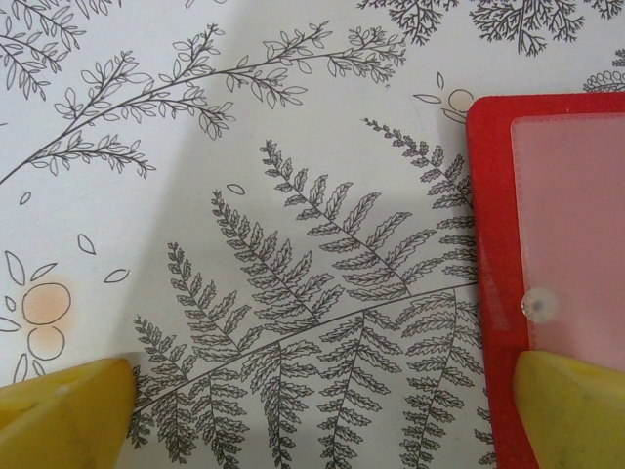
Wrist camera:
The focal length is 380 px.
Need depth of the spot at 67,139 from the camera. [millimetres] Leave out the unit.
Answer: 106
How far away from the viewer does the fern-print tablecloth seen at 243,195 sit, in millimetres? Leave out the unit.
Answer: 103
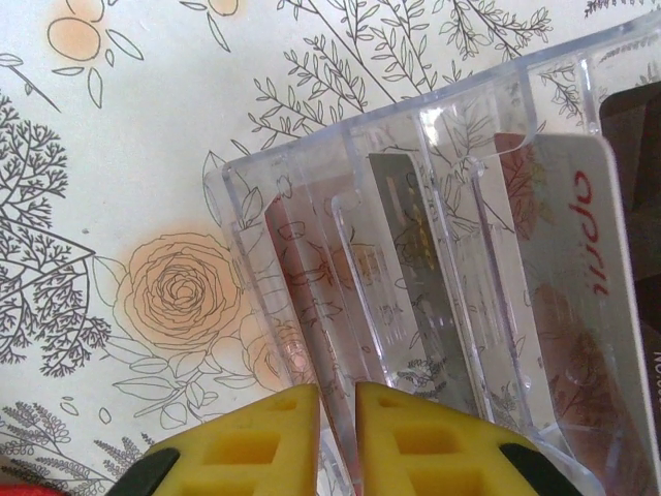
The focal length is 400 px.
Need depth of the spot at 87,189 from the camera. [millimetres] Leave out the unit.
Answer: 116
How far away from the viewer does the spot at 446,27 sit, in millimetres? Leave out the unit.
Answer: 137
